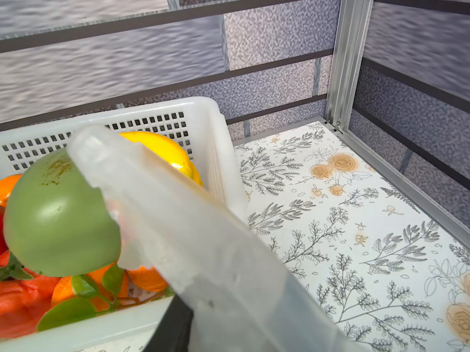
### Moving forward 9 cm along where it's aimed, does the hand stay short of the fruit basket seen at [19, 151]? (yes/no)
yes

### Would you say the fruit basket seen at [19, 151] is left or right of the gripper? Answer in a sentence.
The fruit basket seen at [19, 151] lies to the gripper's left.

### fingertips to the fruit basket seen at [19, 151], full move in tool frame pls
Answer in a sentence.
In the gripper frame, the offset from the fingertips to the fruit basket seen at [19, 151] is 30.6 cm left, 5.7 cm down and 22.1 cm forward.

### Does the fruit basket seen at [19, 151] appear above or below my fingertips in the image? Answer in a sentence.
The fruit basket seen at [19, 151] appears above the fingertips in the image.

